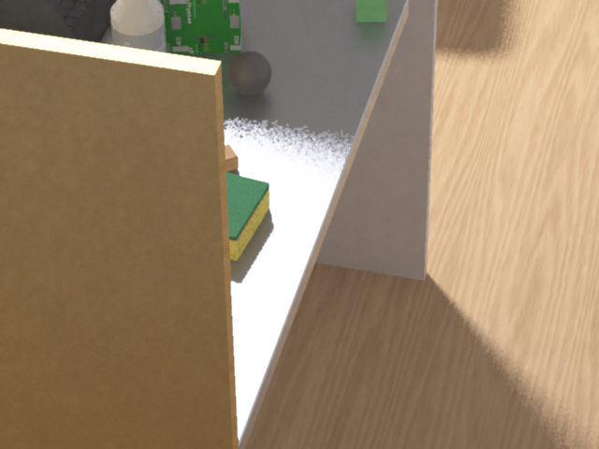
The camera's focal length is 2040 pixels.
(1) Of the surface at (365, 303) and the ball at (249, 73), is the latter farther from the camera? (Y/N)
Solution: N
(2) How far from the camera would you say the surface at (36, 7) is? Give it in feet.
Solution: 8.2 ft
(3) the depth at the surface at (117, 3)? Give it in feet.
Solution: 8.4 ft
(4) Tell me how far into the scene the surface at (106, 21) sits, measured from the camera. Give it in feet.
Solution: 8.9 ft
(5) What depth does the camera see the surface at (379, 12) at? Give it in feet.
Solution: 8.9 ft
